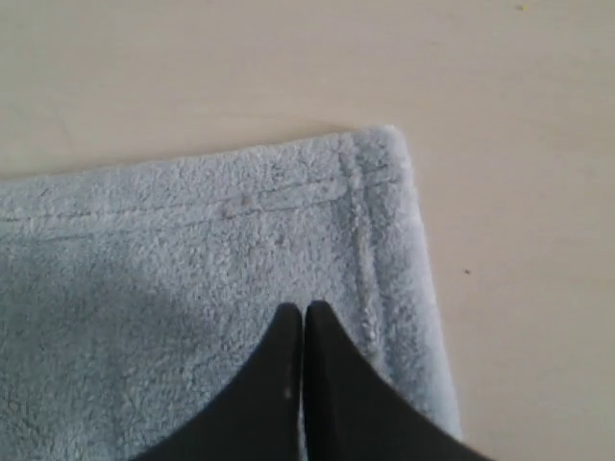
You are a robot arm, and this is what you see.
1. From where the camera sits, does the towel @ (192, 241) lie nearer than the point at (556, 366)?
No.
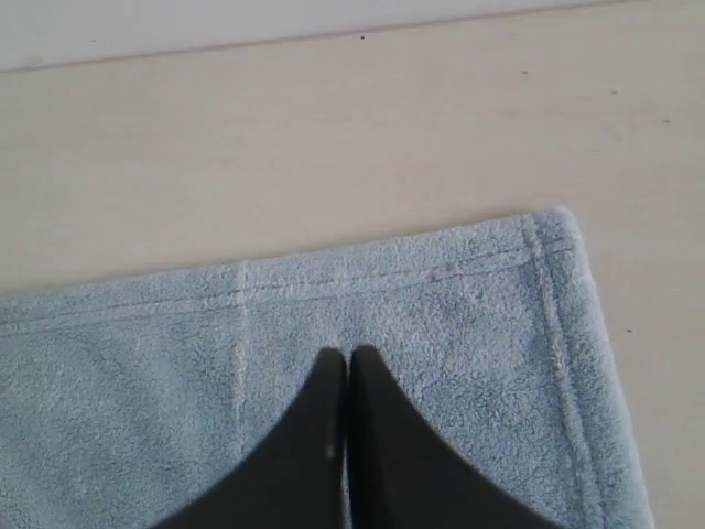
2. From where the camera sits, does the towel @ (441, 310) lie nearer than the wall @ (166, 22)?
Yes.
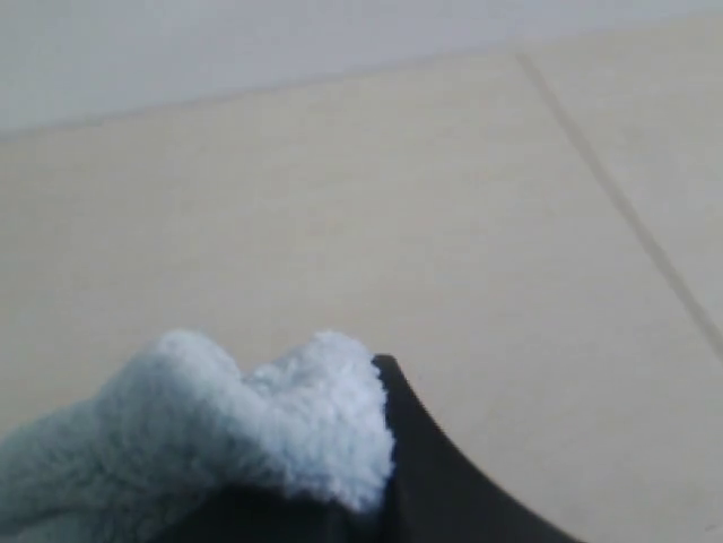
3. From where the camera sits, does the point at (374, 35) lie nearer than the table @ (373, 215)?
No.
